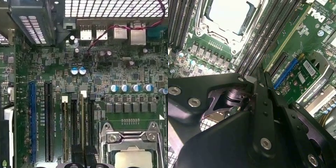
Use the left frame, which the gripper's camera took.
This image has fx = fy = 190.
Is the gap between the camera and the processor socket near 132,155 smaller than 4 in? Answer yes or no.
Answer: No.
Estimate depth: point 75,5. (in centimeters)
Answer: 16.2
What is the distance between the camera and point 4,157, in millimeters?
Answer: 150
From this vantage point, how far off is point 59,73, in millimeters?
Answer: 225
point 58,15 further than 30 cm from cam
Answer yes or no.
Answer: No.
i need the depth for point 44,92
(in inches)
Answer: 8.5
